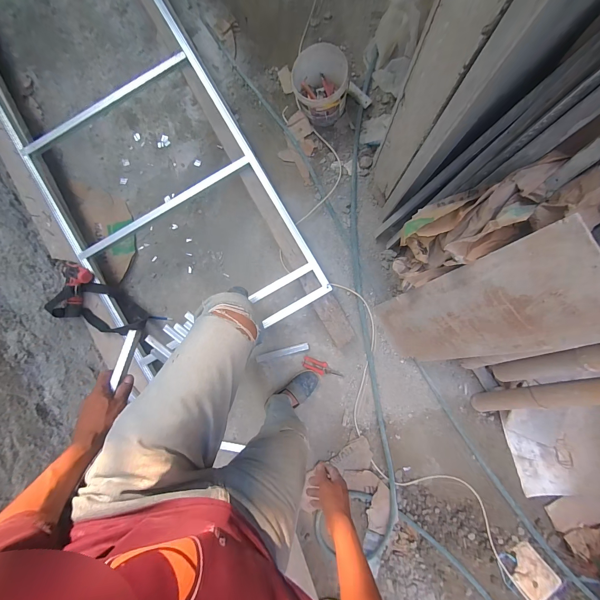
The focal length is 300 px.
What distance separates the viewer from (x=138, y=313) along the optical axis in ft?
4.094

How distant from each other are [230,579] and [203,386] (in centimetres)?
26.1

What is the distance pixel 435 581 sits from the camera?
117.4 cm

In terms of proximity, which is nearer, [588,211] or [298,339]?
[588,211]

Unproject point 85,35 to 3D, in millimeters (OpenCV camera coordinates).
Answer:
(-1144, -1412, 1576)

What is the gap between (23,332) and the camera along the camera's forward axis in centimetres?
100.8

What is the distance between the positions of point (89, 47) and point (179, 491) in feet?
7.176

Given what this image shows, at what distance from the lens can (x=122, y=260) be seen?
52.87 inches

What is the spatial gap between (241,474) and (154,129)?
5.290 ft

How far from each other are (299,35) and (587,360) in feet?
5.405

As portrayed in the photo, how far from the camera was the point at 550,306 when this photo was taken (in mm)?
625

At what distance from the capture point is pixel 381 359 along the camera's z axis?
46.76 inches

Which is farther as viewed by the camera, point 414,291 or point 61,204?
point 61,204

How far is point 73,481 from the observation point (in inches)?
15.28

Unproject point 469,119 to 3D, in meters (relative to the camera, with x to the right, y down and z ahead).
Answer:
(0.398, -0.422, 0.692)

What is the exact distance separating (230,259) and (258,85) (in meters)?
0.836

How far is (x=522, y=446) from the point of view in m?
1.115

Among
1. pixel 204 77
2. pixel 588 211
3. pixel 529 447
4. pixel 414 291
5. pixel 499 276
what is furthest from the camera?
pixel 204 77

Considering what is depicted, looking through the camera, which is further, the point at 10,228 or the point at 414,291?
the point at 10,228

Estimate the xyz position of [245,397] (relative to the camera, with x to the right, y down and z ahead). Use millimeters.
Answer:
(-232, 414, 1256)

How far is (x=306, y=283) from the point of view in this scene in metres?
1.169

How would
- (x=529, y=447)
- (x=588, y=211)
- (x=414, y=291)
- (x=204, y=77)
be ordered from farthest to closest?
(x=204, y=77) → (x=529, y=447) → (x=414, y=291) → (x=588, y=211)

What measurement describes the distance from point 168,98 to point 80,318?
1.148 m
